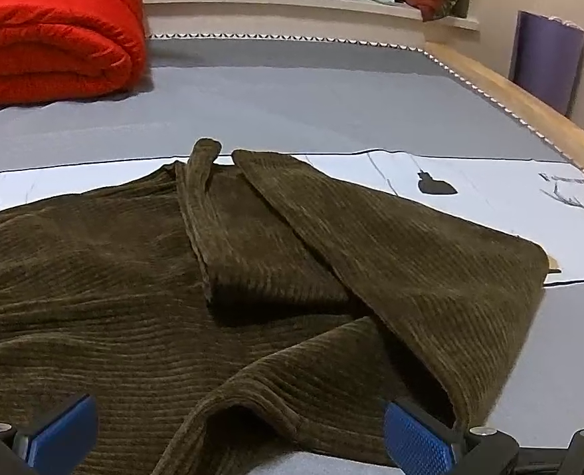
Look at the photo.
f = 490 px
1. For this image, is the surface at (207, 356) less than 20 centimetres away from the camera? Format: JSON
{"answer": false}
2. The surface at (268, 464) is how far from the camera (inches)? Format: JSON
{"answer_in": 12.0}
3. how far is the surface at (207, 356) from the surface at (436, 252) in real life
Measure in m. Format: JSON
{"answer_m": 0.223}
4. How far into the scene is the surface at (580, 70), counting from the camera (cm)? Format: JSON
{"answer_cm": 126.3}
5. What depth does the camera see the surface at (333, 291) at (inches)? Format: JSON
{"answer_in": 16.0}
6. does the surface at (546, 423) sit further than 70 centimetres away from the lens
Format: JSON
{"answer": false}
